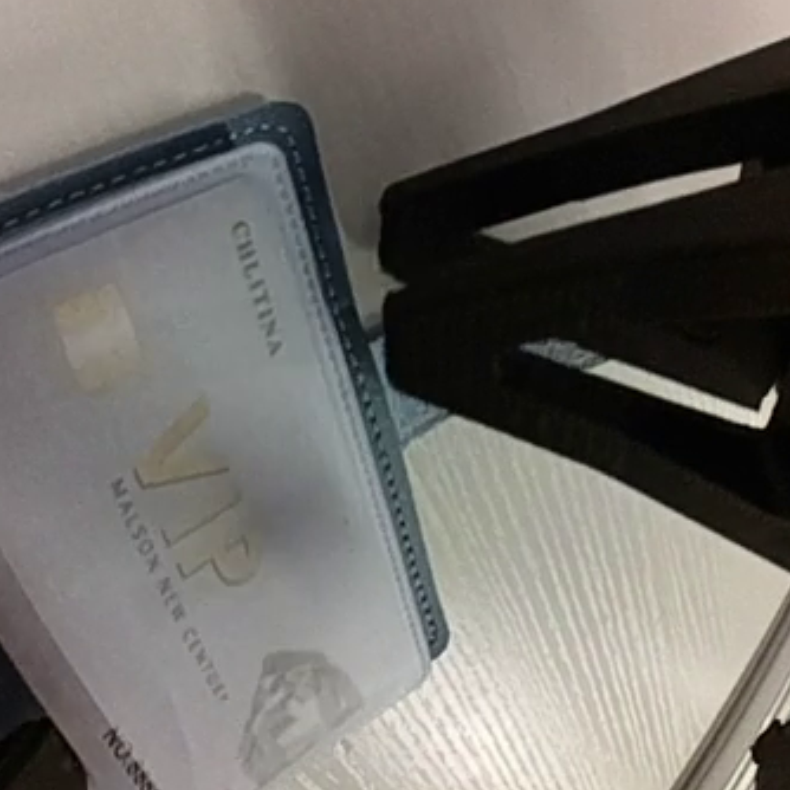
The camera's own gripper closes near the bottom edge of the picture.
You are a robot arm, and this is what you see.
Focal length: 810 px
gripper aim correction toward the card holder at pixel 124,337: Left: 3.5 centimeters / up: 5.1 centimeters.
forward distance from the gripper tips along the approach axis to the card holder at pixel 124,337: 2.4 centimeters.
